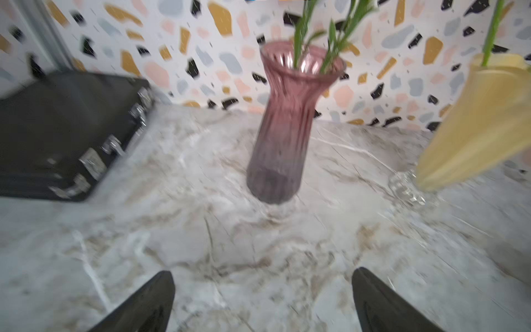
Query: How would you describe where the black case seen at (61, 118) is, relative to the fingers, on all three gripper axes? Give it in cm.
Result: 34.1 centimetres left; 2.3 centimetres up; 26.0 centimetres forward.
